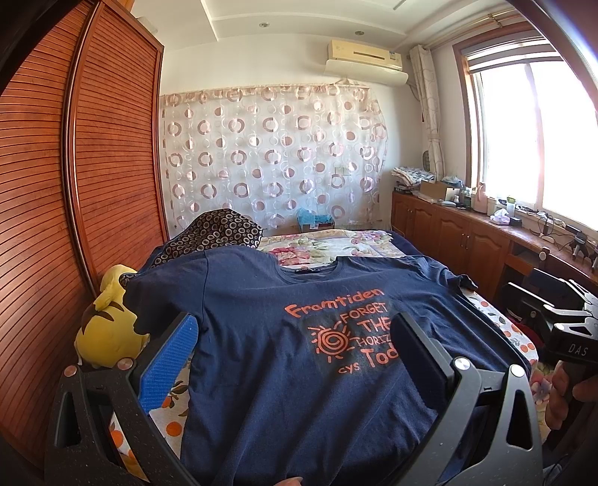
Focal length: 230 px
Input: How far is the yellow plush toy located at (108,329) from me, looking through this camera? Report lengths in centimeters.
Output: 43.2 centimeters or so.
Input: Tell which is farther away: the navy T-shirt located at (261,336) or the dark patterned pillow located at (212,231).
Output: The dark patterned pillow, it's more distant.
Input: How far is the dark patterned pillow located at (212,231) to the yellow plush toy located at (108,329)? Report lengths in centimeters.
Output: ~38.9 centimeters
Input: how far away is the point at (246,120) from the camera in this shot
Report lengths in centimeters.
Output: Maybe 181.3 centimeters.
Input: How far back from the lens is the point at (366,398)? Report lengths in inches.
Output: About 8.5 inches.
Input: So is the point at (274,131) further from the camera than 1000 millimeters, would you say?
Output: Yes
